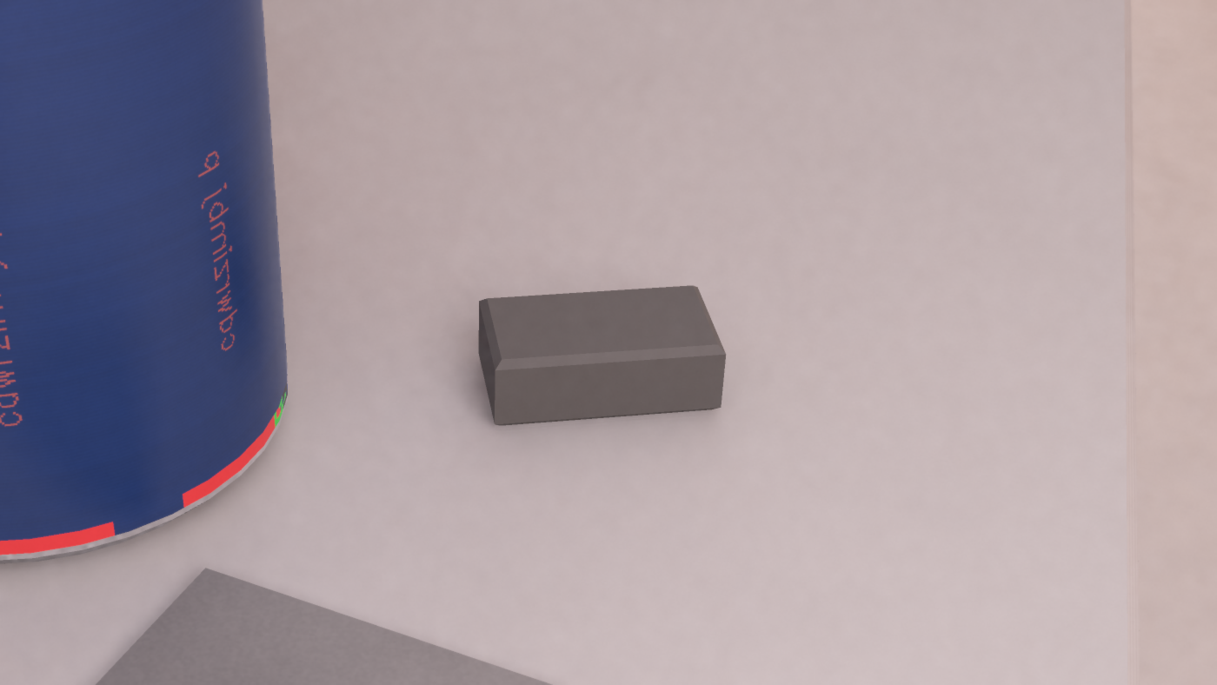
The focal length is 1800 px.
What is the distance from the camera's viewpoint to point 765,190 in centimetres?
34.5

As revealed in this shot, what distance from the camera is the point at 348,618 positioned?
9.38 inches

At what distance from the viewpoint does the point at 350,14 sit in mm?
405

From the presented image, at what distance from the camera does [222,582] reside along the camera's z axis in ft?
0.797

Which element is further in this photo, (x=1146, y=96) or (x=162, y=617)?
(x=1146, y=96)

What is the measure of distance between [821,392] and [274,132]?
0.426 feet

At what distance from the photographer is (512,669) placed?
23.5 centimetres

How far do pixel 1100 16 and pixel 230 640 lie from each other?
0.901 ft

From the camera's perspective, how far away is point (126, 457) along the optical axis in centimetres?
24.0

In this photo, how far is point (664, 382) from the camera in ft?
0.913

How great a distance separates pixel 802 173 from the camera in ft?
1.153

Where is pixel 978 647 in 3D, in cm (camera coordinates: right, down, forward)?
(5.0, 4.1, 24.2)

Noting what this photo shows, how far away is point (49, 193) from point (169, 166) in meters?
0.016

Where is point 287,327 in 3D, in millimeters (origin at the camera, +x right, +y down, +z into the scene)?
(-53, -3, 299)

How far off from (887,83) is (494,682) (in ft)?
0.658

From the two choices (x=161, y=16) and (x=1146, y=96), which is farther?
(x=1146, y=96)

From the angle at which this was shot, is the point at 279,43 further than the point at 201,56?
Yes
